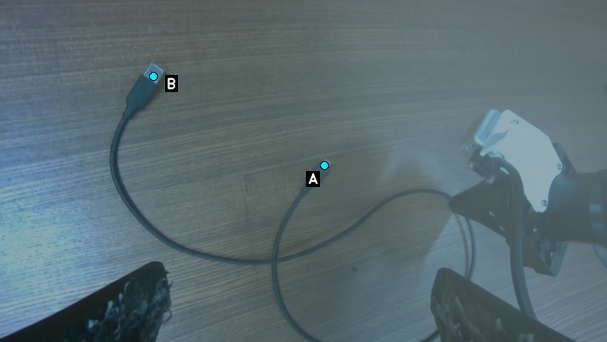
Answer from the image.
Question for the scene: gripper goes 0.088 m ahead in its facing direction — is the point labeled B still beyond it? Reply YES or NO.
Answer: YES
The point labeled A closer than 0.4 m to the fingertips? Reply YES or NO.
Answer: YES
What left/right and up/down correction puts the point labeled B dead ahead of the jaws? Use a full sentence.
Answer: Aiming the tool tip at the point labeled B without moving forward requires 0.126 m to the left and 0.031 m up.
